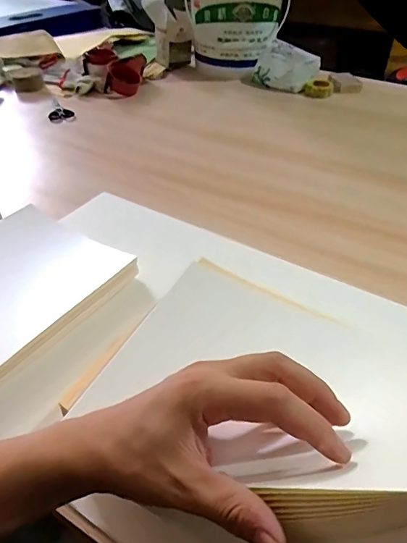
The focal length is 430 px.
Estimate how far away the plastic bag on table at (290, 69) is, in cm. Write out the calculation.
Edge pixels: (263, 53), (317, 76)
Physical size ≈ 13.8 cm
Size in pixels = √((317 - 263)² + (76 - 53)²) = 59 px
Depth = focal length × physical size / size in pixels = 430 × 13.8 / 59 = 100.6 cm
